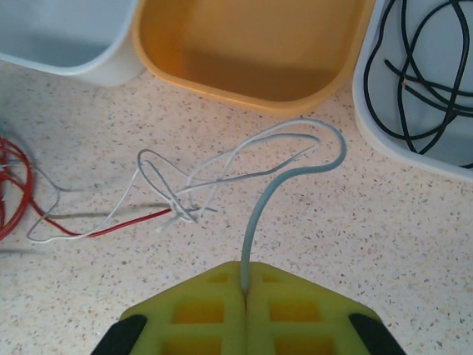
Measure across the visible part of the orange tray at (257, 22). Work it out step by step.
Actual size ≈ 15.9 cm
Opposite edges: (135, 35), (363, 35)
Apparent size = 363 − 135 = 228 px
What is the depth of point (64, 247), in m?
0.29
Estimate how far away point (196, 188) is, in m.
0.28
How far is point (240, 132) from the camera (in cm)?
28.2
